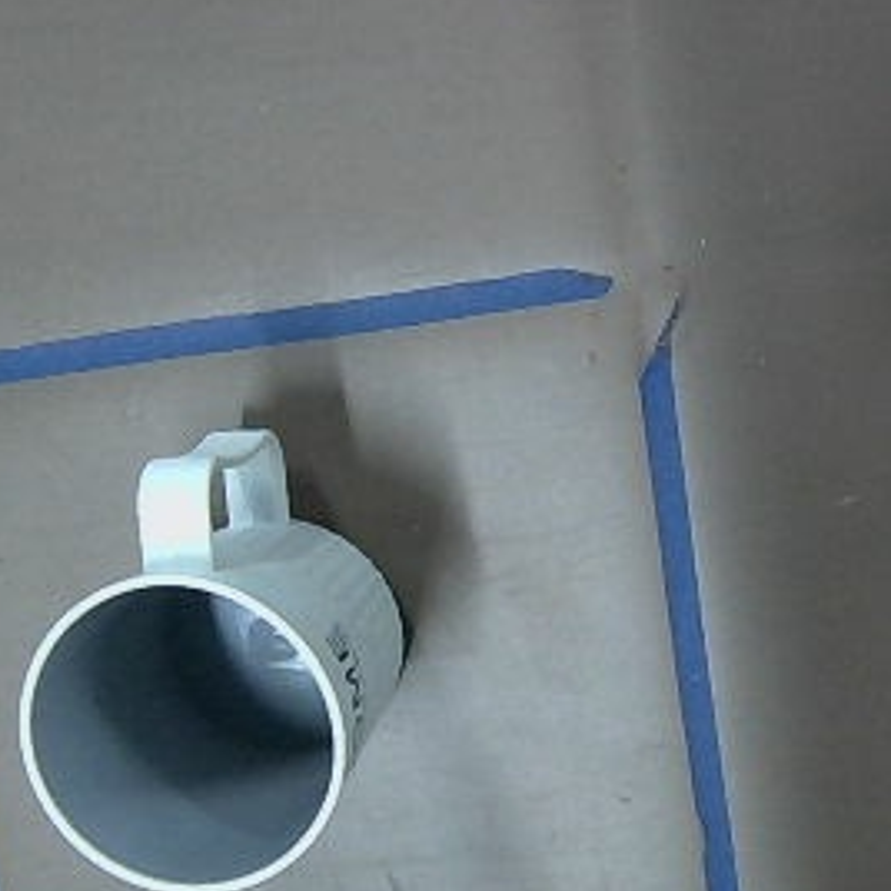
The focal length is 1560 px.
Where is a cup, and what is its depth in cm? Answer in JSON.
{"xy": [201, 699], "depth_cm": 47.5}
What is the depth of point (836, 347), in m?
0.448
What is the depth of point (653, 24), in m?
0.428
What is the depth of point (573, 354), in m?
0.452
